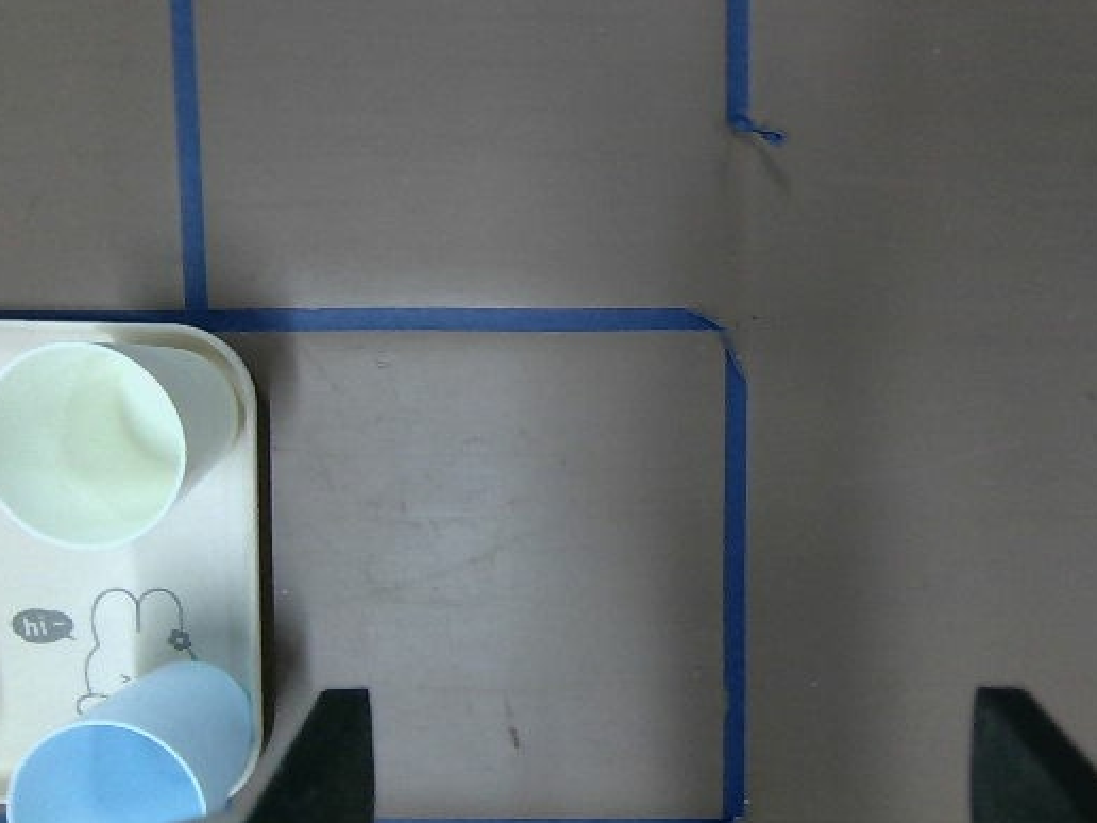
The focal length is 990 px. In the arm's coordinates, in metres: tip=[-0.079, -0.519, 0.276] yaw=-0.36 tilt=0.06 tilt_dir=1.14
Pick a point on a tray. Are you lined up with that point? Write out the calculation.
Tray: pixel (35, 626)
Going straight down, the gripper lands at: (635, 445)
Error right in the image ≈ -0.279 m
Error up in the image ≈ -0.079 m
Image right, in the arm's axes = (cos(yaw), sin(yaw)) = (cos(-0.36), sin(-0.36)) = (0.936, -0.352)
Image up, in the arm's axes = (-sin(yaw), cos(yaw)) = (0.352, 0.936)
Move = error right × image right + error up × image up = -0.279 × (0.936, -0.352) + (-0.079) × (0.352, 0.936) = (-0.289, 0.024) m
Target = tip + move = (-0.079, -0.519) + (-0.289, 0.024) = (-0.368, -0.495) m
Distance to move = √((-0.289)² + 0.024²) = 0.290 m
Lined up (within 0.02 m)? 0.290 ≥ 0.02, so no
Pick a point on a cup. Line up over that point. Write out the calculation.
Cup: pixel (96, 432)
Going straight down, the gripper lands at: (635, 445)
Error right in the image ≈ -0.240 m
Error up in the image ≈ 0.011 m
Image right, in the arm's axes = (cos(yaw), sin(yaw)) = (cos(-0.36), sin(-0.36)) = (0.936, -0.352)
Image up, in the arm's axes = (-sin(yaw), cos(yaw)) = (0.352, 0.936)
Move = error right × image right + error up × image up = -0.240 × (0.936, -0.352) + 0.011 × (0.352, 0.936) = (-0.221, 0.095) m
Target = tip + move = (-0.079, -0.519) + (-0.221, 0.095) = (-0.300, -0.424) m
Distance to move = √((-0.221)² + 0.095²) = 0.241 m
Lined up before moving (within 0.02 m)? 0.241 ≥ 0.02, so no
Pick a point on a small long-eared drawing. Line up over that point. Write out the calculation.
Small long-eared drawing: pixel (139, 630)
Going straight down, the gripper lands at: (635, 445)
Error right in the image ≈ -0.231 m
Error up in the image ≈ -0.083 m
Image right, in the arm's axes = (cos(yaw), sin(yaw)) = (cos(-0.36), sin(-0.36)) = (0.936, -0.352)
Image up, in the arm's axes = (-sin(yaw), cos(yaw)) = (0.352, 0.936)
Move = error right × image right + error up × image up = -0.231 × (0.936, -0.352) + (-0.083) × (0.352, 0.936) = (-0.245, 0.004) m
Target = tip + move = (-0.079, -0.519) + (-0.245, 0.004) = (-0.324, -0.515) m
Distance to move = √((-0.245)² + 0.004²) = 0.245 m
Lined up before moving (within 0.02 m)? 0.245 ≥ 0.02, so no
